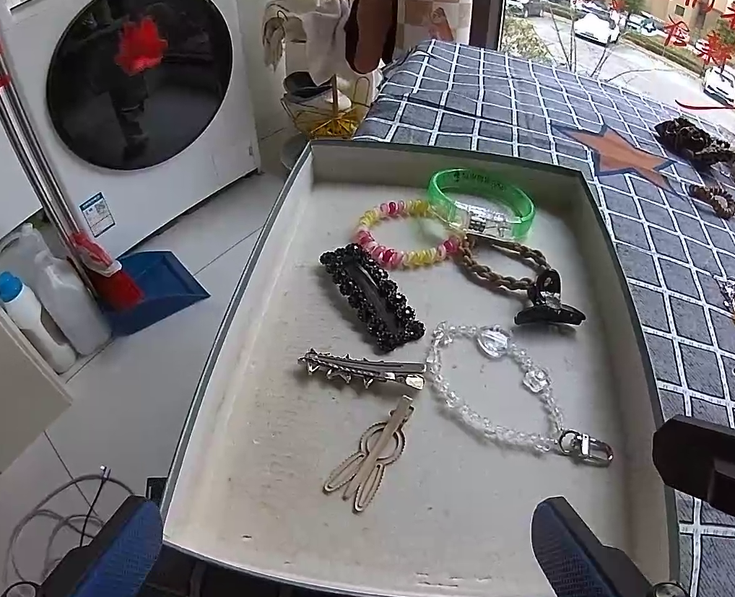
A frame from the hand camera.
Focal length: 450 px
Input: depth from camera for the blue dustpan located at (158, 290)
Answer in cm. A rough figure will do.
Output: approximately 99 centimetres
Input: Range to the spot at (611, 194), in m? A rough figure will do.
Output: approximately 0.36 metres
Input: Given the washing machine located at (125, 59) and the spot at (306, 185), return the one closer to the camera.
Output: the spot at (306, 185)
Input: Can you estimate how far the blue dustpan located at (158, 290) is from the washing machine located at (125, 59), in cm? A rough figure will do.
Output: approximately 57 centimetres
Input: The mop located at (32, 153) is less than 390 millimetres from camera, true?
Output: no
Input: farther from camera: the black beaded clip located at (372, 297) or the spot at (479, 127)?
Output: the spot at (479, 127)
